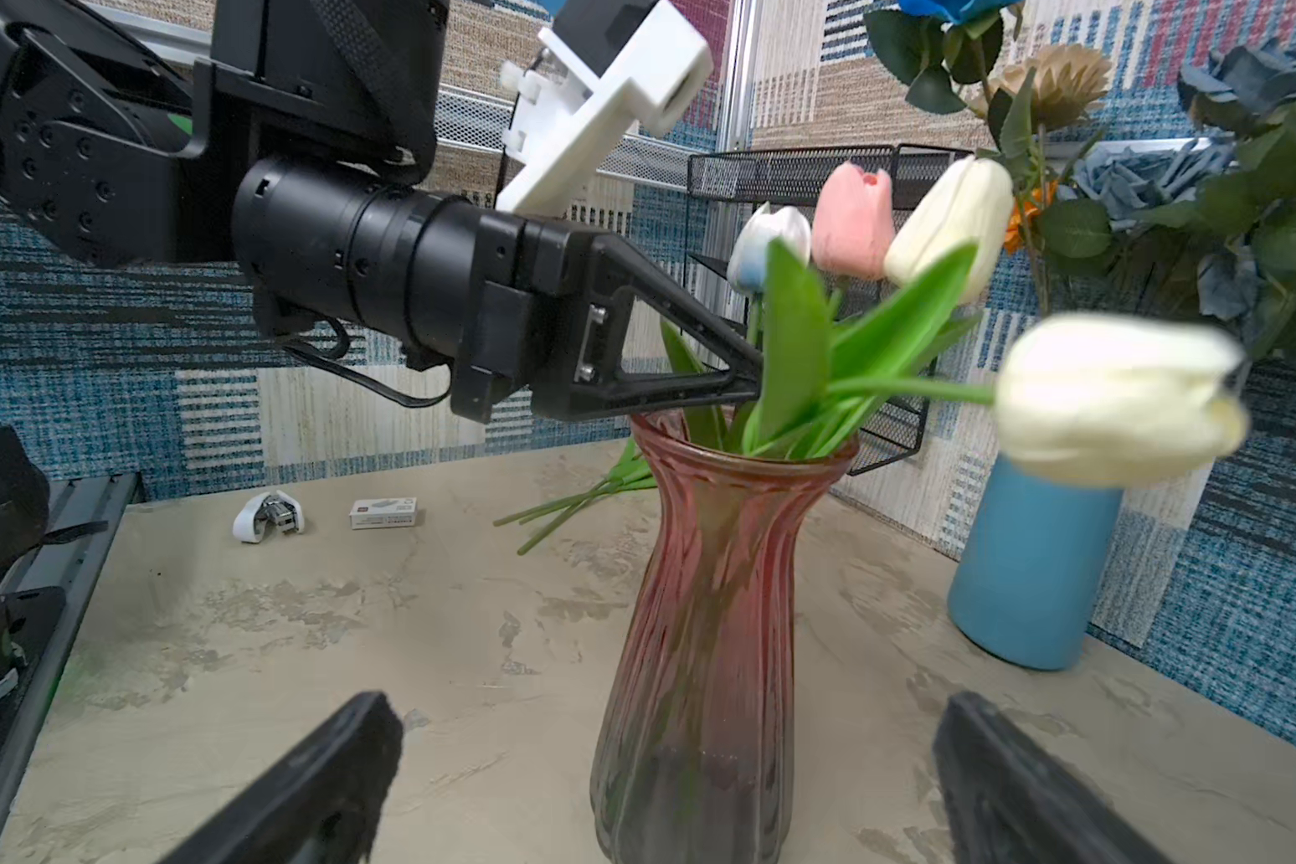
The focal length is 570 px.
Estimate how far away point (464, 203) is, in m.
0.20
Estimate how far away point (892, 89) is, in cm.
66.9
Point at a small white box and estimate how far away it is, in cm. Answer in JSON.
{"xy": [394, 511], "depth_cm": 55.9}
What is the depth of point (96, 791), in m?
0.29
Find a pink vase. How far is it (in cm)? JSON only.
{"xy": [696, 738], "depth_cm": 24.7}
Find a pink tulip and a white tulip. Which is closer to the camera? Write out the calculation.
Pink tulip: at (852, 233), depth ≈ 23.5 cm
White tulip: at (964, 212), depth ≈ 18.4 cm
Comparison: 18.4 < 23.5
Answer: white tulip
